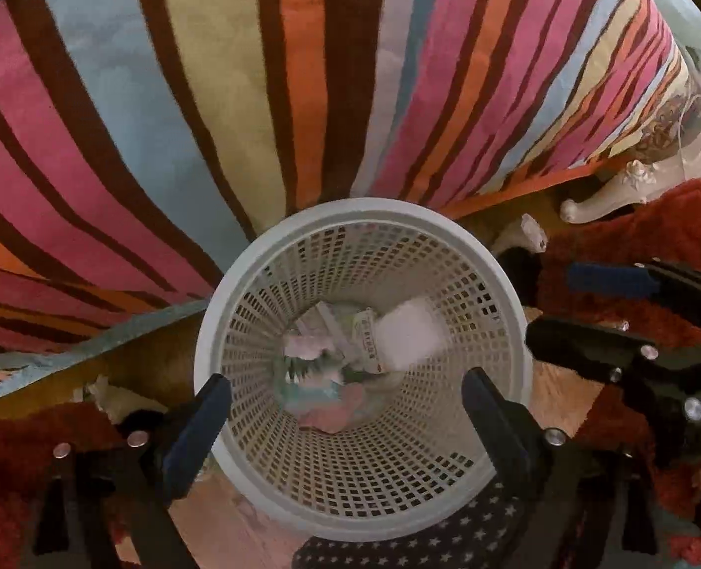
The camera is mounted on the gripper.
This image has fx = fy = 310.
Query: Compare the depth of the point at x=298, y=240 and the point at x=337, y=401. Which is farther?
Result: the point at x=337, y=401
Query: Let me know the depth of the point at x=545, y=146. Use m.
Result: about 0.244 meters
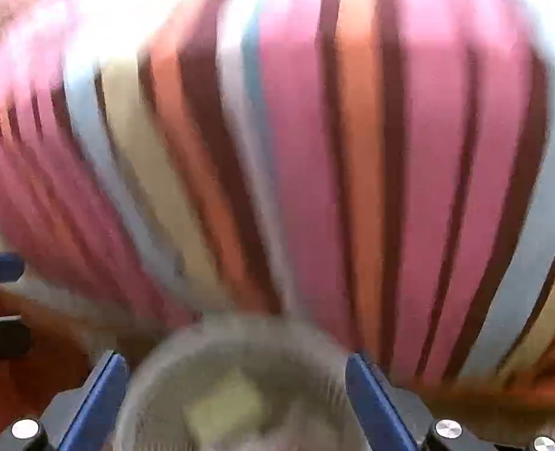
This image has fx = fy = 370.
Query: Compare the depth of the point at x=309, y=387 and the point at x=111, y=190. Which is farther?
Result: the point at x=309, y=387
Query: Let me know the depth of the point at x=99, y=52. Use m.
Result: about 0.195 meters
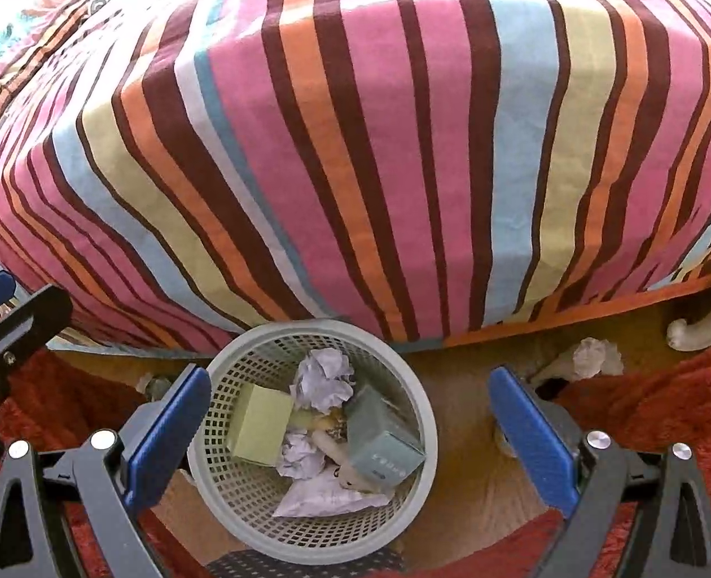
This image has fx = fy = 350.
Query: Compare the depth of the point at x=518, y=63 and the point at x=476, y=535. Which is farther?
Result: the point at x=476, y=535
Query: Let me know the depth of the point at x=219, y=200. Use m.
Result: about 0.194 meters
